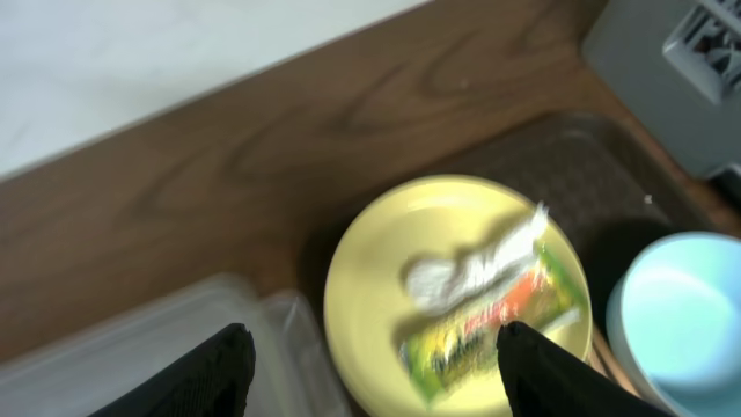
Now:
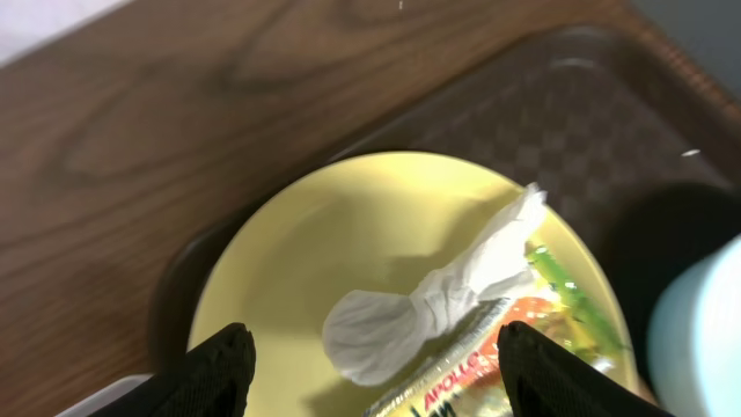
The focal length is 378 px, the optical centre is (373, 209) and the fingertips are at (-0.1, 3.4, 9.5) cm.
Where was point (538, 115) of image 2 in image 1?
[550, 165]
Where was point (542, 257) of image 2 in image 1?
[543, 251]
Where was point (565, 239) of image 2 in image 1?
[558, 242]
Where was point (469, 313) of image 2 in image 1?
[496, 276]
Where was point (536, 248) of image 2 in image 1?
[540, 245]
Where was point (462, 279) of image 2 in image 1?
[493, 257]
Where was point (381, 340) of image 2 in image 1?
[441, 288]
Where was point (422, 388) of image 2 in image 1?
[464, 318]
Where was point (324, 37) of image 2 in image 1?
[412, 100]
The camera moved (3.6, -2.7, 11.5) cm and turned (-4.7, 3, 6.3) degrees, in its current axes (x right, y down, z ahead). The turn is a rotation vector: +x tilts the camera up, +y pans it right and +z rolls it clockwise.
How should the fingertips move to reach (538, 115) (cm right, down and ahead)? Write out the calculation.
Match in image 1: (550, 165)
Lens distortion: small
Corrected for the turn = (550, 165) rotated by (4.7, -3, -6.3) degrees = (521, 117)
Shift in x = 521 - 538 = -17 px
Pixels from centre = 521 - 373 = 148 px
Depth = (focal length * move right - pixels from centre * move ahead) / shift = (378 * 3.6 - 148 * 11.5) / (-17) = (1360.8 - 1702) / (-17) = -341.2 / (-17) = 20.1 cm
Right of the camera = (x - centre x) * depth / focal length = (538 - 373) * 20.1 / 378 = 8.8 cm
Down from the camera = (y - centre y) * depth / focal length = (115 - 209) * 20.1 / 378 = -5.0 cm
From the fingertips = (right, down, depth) - fingertips = (8.8, -5.0, 20.1) - (-0.1, 3.4, 9.5) = (8.9, -8.4, 10.6) cm
Would the fingertips close on that exact spot? no
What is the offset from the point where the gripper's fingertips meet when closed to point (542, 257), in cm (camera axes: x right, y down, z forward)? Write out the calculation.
Match in image 1: (543, 251)
Lens distortion: small
Corrected for the turn = (543, 251) rotated by (4.7, -3, -6.3) degrees = (521, 202)
Shift in y = 202 - 257 = -55 px
Pixels from centre = 202 - 209 = -7 px
Depth = (focal length * move down - pixels from centre * move ahead) / shift = (378 * (-2.7) - (-7) * 11.5) / (-55) = (-1020.6 - (-80.5)) / (-55) = -940.1 / (-55) = 17.1 cm
Right of the camera = (x - centre x) * depth / focal length = (542 - 373) * 17.1 / 378 = 7.6 cm
Down from the camera = (y - centre y) * depth / focal length = (257 - 209) * 17.1 / 378 = 2.2 cm
From the fingertips = (right, down, depth) - fingertips = (7.6, 2.2, 17.1) - (-0.1, 3.4, 9.5) = (7.7, -1.2, 7.6) cm
Would the fingertips close on that exact spot? no
